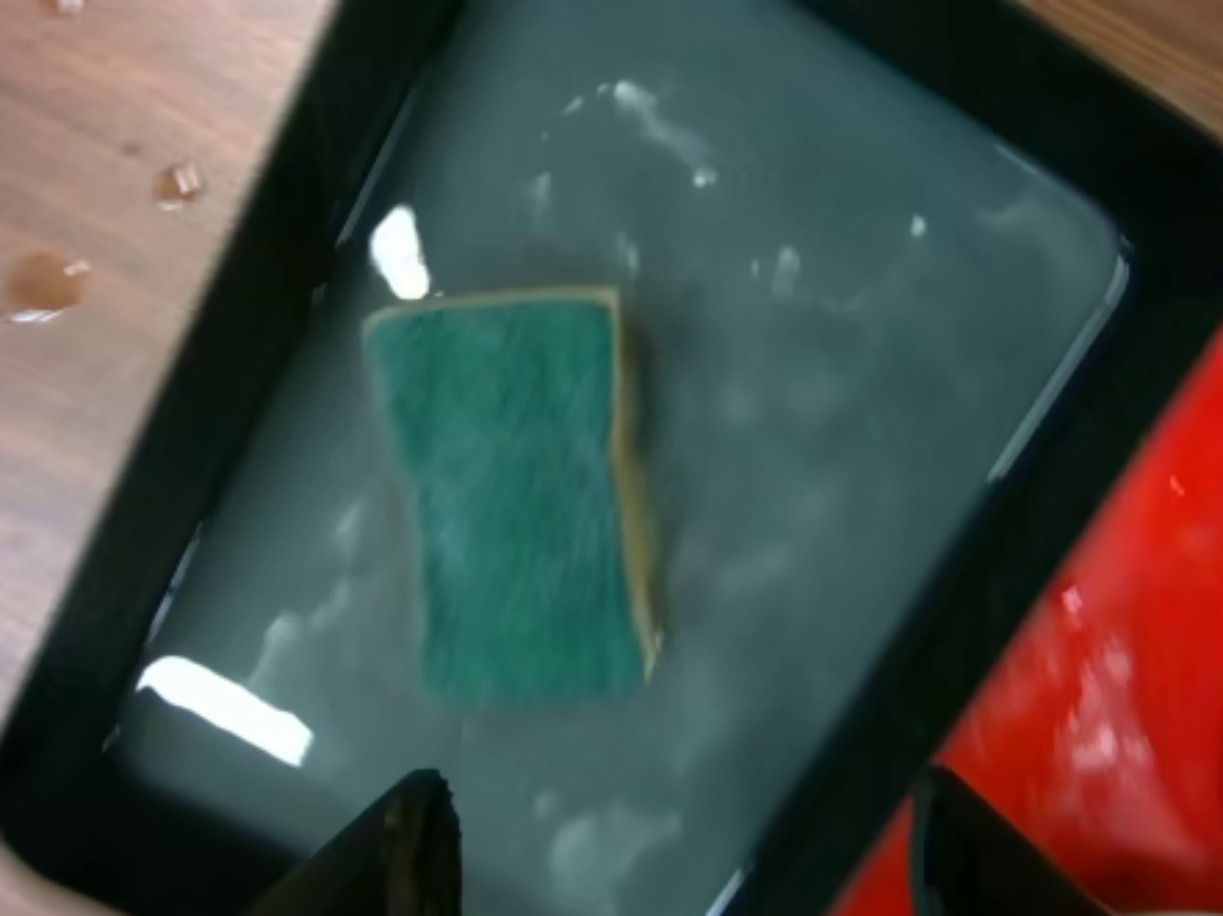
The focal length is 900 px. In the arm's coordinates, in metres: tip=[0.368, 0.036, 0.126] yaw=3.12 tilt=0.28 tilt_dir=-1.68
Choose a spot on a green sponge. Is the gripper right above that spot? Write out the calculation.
Green sponge: at (502, 374)
Where the gripper would land: (666, 535)
Gap right in the image ≈ -0.036 m
Gap up in the image ≈ 0.042 m
Image right, in the arm's axes = (cos(yaw), sin(yaw)) = (cos(3.12), sin(3.12)) = (-1.000, 0.022)
Image up, in the arm's axes = (-sin(yaw), cos(yaw)) = (-0.022, -1.000)
Move = gap right × image right + gap up × image up = -0.036 × (-1.000, 0.022) + 0.042 × (-0.022, -1.000) = (0.035, -0.043) m
Target = tip + move = (0.368, 0.036) + (0.035, -0.043) = (0.403, -0.007) m
Distance to move = √(0.035² + (-0.043)²) = 0.055 m
Lined up (within 0.02 m)? 0.055 ≥ 0.02, so no
